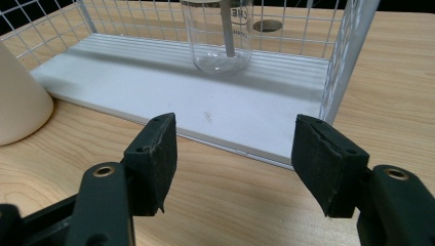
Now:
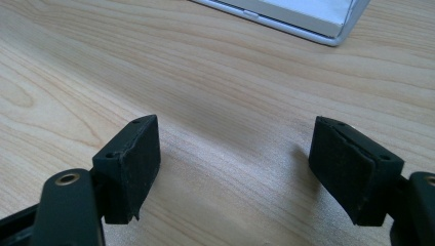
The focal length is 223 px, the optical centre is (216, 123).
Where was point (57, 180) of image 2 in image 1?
on the gripper
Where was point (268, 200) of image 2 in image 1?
out of view
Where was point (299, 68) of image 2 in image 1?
[282, 196]
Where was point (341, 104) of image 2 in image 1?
[319, 228]
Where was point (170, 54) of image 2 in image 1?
[183, 193]
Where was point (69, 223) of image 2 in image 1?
on the gripper
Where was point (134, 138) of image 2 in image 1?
on the gripper
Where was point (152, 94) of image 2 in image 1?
[171, 232]
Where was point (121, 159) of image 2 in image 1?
on the gripper
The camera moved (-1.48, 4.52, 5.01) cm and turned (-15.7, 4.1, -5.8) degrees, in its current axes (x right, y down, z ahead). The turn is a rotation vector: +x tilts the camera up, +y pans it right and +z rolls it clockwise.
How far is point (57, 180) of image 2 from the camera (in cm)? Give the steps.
Match in image 1: it moves with the camera, so can't triangulate
Depth by eye: about 5.9 cm
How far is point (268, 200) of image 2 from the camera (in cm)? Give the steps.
Match in image 1: out of view, so can't triangulate
Depth by eye: about 9.8 cm
